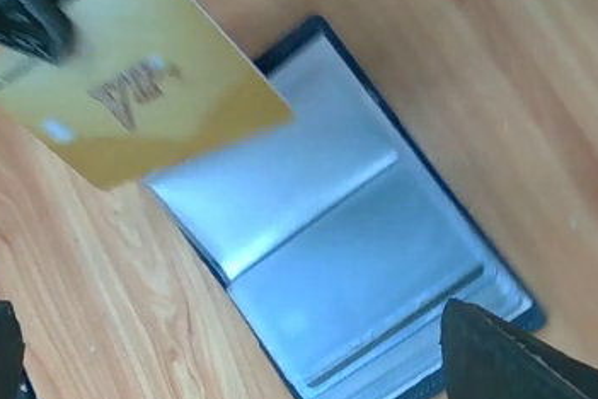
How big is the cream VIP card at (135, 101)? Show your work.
Actual size ≈ 5.2 cm
Edges: (65, 7), (181, 161)
Apparent size = √((181 − 65)² + (161 − 7)²) = 193 px
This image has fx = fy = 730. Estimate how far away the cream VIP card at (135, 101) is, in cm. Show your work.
Distance from the camera = focal length × actual size / apparent size = 730 × 5.2 / 193 = 19.7 cm
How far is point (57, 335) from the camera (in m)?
0.36
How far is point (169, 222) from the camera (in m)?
0.34
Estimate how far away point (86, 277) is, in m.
0.35
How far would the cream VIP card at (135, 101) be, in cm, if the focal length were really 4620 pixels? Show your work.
Distance from the camera = focal length × actual size / apparent size = 4620 × 5.2 / 193 = 124.5 cm
